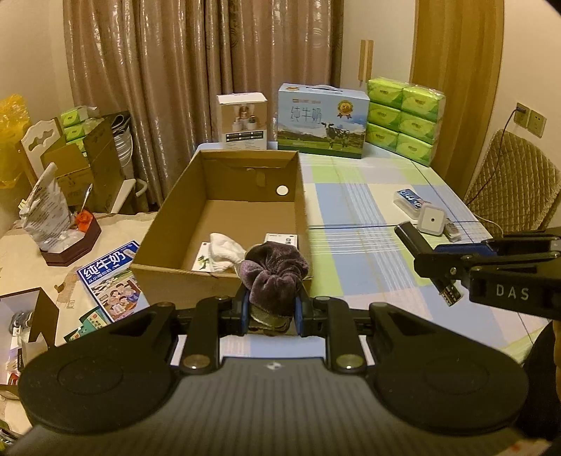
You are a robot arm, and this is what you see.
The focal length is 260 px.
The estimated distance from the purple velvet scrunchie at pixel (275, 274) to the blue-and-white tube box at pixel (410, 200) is 0.551 meters.
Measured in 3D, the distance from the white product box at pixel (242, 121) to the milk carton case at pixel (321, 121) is 0.237 meters.
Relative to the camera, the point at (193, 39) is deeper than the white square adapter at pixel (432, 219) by 0.715 meters.
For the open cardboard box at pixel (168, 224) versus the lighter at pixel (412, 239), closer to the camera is the lighter.
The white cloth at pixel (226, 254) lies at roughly 0.388 meters from the camera.
